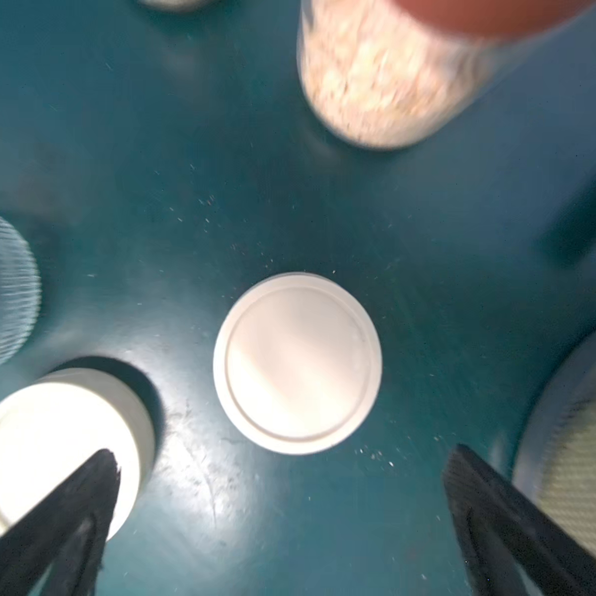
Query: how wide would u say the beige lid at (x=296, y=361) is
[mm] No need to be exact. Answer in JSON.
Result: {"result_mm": 81}
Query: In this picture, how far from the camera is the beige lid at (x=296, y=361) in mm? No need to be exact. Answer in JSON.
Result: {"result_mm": 163}
